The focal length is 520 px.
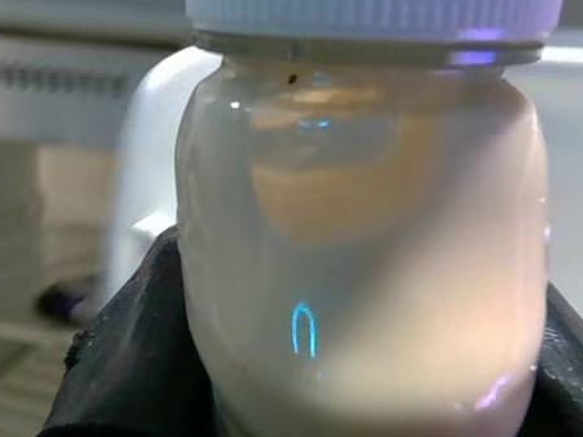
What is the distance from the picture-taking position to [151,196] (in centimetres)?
20.7

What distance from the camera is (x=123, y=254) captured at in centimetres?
21.0

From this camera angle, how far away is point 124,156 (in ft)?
0.676

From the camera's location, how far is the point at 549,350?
0.210 ft

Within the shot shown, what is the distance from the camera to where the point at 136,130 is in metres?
0.205

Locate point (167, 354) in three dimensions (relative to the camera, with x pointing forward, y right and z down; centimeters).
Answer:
(5.8, -1.4, 1.5)

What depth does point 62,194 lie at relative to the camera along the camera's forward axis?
80.3 cm

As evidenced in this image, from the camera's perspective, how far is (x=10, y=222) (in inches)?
29.29

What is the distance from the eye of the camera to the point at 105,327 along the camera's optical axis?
6.1 centimetres

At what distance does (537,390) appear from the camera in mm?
62

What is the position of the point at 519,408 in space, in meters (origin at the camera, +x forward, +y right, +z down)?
(0.061, 0.026, 0.022)

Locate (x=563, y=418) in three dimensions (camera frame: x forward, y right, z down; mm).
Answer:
(59, 30, 22)
